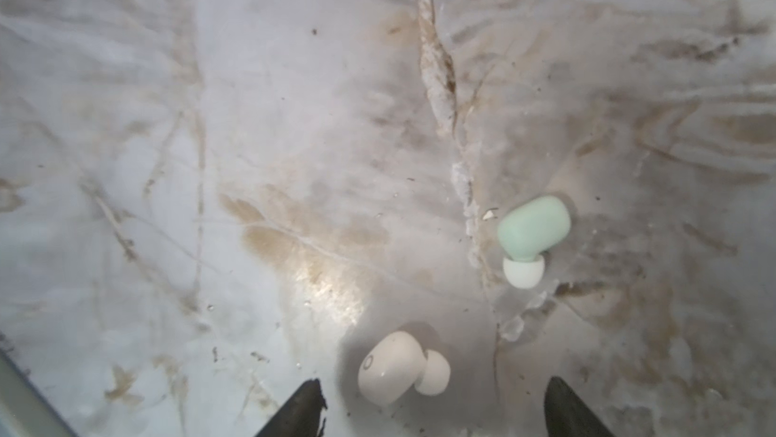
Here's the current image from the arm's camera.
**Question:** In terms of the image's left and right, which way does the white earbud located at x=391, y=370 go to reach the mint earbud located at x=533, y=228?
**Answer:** right

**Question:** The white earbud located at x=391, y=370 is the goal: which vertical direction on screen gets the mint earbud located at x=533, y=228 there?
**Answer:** down

